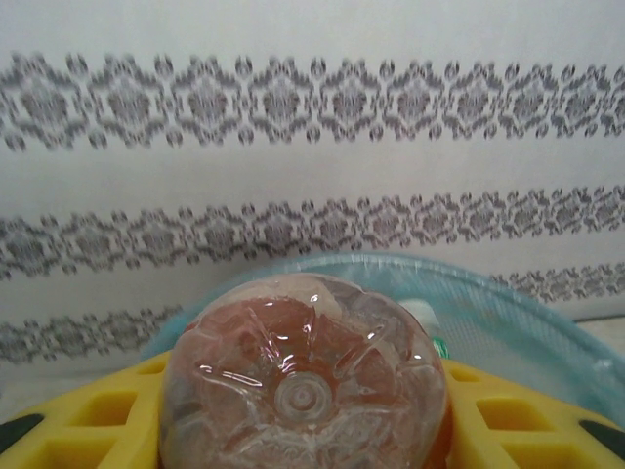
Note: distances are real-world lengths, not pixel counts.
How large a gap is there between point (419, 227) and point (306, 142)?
0.174 metres

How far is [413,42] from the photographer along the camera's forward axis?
0.312m

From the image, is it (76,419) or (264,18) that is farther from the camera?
(264,18)

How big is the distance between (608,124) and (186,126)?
42.6cm

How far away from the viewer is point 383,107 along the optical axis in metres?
0.342

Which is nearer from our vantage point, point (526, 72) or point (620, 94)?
point (526, 72)

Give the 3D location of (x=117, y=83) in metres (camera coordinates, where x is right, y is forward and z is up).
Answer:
(-0.142, 0.287, 0.116)

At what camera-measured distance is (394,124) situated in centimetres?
35.3

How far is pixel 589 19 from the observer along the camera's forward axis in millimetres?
327

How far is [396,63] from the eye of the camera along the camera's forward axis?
320 millimetres

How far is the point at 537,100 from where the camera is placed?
0.366 metres

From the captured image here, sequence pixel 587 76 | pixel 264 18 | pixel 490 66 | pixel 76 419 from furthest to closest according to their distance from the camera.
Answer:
pixel 587 76
pixel 490 66
pixel 264 18
pixel 76 419

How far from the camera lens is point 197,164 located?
0.340 m

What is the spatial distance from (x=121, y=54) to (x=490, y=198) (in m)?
0.387

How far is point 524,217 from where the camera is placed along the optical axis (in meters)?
0.461

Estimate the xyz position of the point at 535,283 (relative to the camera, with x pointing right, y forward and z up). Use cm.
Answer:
(33.0, 54.7, -6.6)

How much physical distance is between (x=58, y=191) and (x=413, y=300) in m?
0.307
